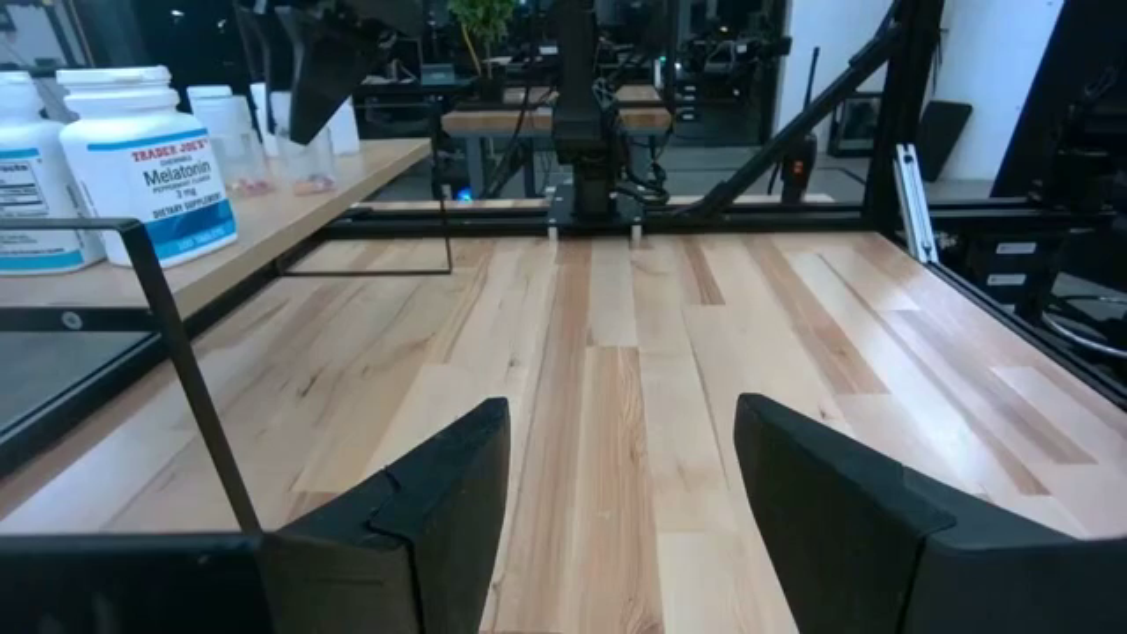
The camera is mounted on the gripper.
Q1. How far away does the bottle at (134, 143) sit from the point where this was shot?
A1. 24.2cm.

Q2. How long is the bottle at (134, 143) please?
A2. 8.6cm.

